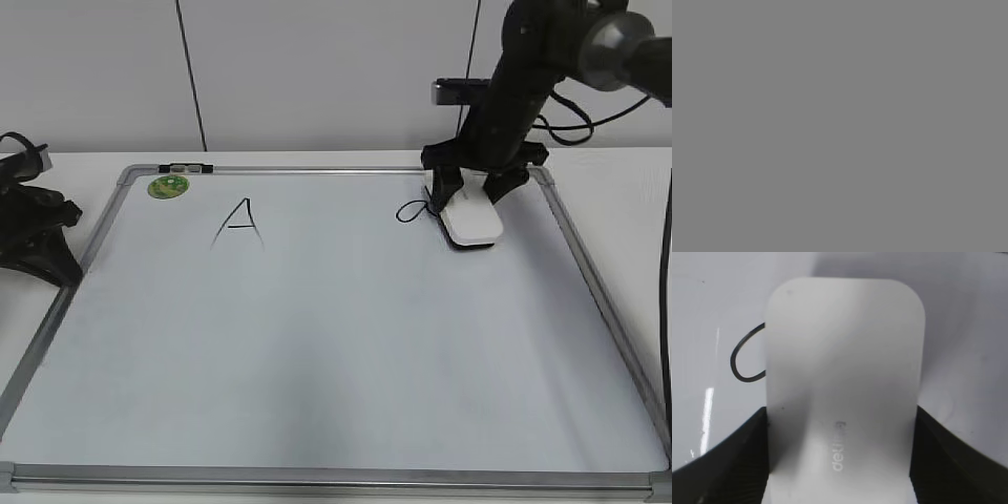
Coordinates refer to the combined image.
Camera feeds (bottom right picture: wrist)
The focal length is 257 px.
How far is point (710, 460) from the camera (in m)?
0.076
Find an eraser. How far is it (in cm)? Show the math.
Location: (842, 384)
Edge pixels: (767, 390), (918, 390)
Size in the image = 918 - 767 = 151 px
Physical size: about 6.2 cm
Depth = focal length * physical size / size in the image = 257 * 6.2 / 151 = 10.6 cm
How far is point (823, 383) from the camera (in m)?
0.106
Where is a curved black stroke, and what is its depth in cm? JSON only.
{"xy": [733, 360], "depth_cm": 17.5}
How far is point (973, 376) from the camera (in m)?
0.153
